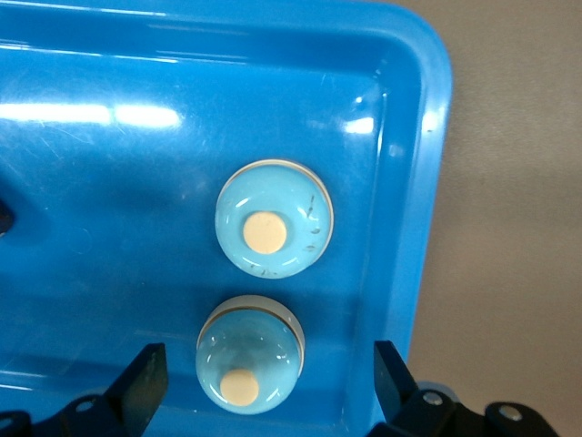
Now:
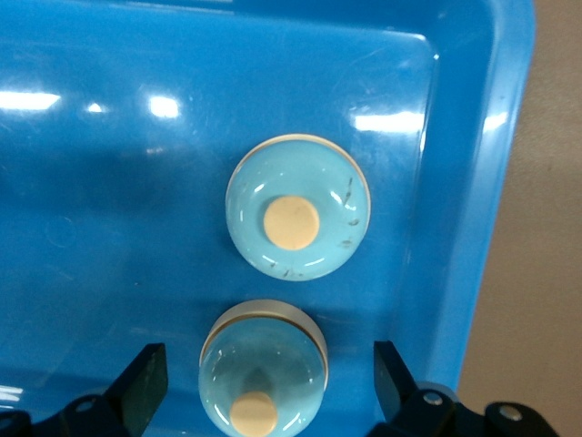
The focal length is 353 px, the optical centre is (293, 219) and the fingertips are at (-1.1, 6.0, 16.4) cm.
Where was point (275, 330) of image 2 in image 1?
[257, 319]
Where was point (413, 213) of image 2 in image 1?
[370, 221]
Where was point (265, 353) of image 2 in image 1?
[249, 338]
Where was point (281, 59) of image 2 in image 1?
[261, 97]
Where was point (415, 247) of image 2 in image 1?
[372, 248]
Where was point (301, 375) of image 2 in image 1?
[279, 356]
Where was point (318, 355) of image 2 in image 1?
[294, 339]
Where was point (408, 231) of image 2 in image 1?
[367, 235]
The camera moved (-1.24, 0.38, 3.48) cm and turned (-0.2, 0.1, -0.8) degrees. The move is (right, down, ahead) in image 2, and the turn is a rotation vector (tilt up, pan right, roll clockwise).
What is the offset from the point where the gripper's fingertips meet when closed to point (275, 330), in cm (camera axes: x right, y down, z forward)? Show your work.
In image 1: (257, 319)
Lens distortion: small
With the camera's turn undone = (257, 319) rotated by (0.2, -0.1, 0.8) degrees = (255, 317)
Parallax in x = 255 - 275 = -20 px
Pixels from centre = 255 - 293 = -38 px
Depth = (focal length * move right - pixels from centre * move ahead) / parallax = (353 * (-1.24) - (-38) * 3.48) / (-20) = (-437.72 - (-132.24)) / (-20) = -305.48 / (-20) = 15.3 cm
Right of the camera = (x - centre x) * depth / focal length = (275 - 293) * 15.3 / 353 = -0.8 cm
Down from the camera = (y - centre y) * depth / focal length = (330 - 219) * 15.3 / 353 = 4.8 cm
Offset = (right, down, depth) - fingertips = (-0.8, 4.8, 15.3) - (-1.1, 6.0, 16.4) = (0.3, -1.2, -1.1) cm
Would closing now pinch that exact spot? maybe
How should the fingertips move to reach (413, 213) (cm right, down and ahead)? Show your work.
In image 1: (370, 221)
Lens distortion: small
With the camera's turn undone = (370, 221) rotated by (0.2, -0.1, 0.8) degrees = (369, 221)
Parallax in x = 369 - 413 = -44 px
Pixels from centre = 369 - 293 = 76 px
Depth = (focal length * move right - pixels from centre * move ahead) / parallax = (353 * (-1.24) - 76 * 3.48) / (-44) = (-437.72 - 264.48) / (-44) = -702.2 / (-44) = 16.0 cm
Right of the camera = (x - centre x) * depth / focal length = (413 - 293) * 16.0 / 353 = 5.4 cm
Down from the camera = (y - centre y) * depth / focal length = (213 - 219) * 16.0 / 353 = -0.3 cm
Offset = (right, down, depth) - fingertips = (5.4, -0.3, 16.0) - (-1.1, 6.0, 16.4) = (6.5, -6.3, -0.4) cm
Would closing now pinch that exact spot? no
